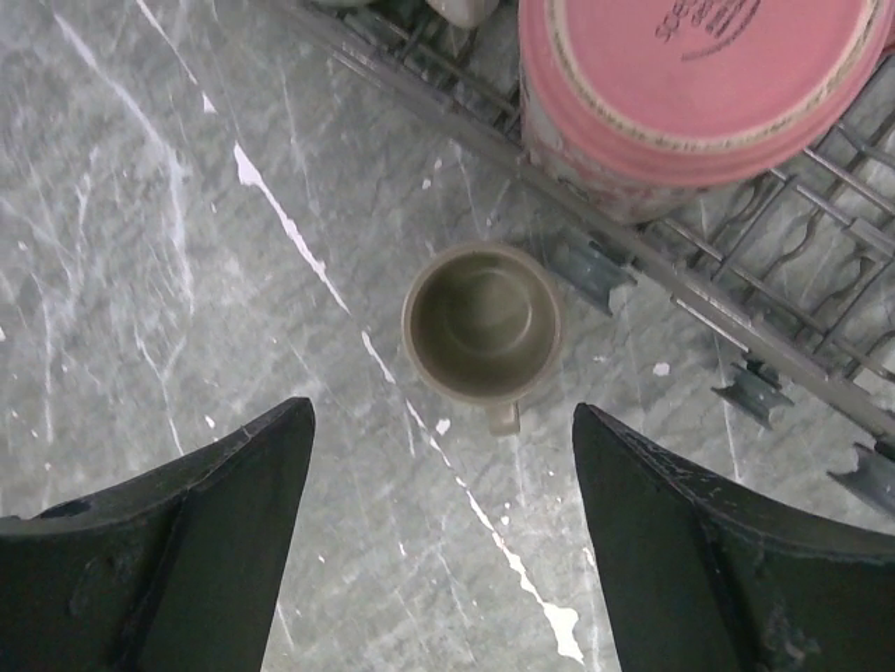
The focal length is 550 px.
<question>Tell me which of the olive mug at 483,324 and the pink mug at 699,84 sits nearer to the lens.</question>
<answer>the pink mug</answer>
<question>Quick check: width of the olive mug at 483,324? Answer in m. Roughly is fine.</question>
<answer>0.06m</answer>
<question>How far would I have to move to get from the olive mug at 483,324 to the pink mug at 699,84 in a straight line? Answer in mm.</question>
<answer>156mm</answer>
